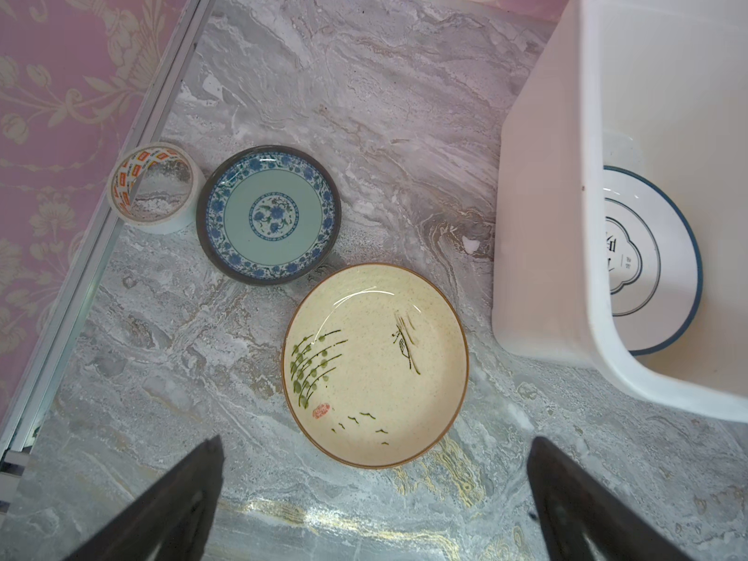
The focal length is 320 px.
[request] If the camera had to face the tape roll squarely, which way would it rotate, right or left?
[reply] left
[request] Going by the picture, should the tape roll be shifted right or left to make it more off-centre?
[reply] left
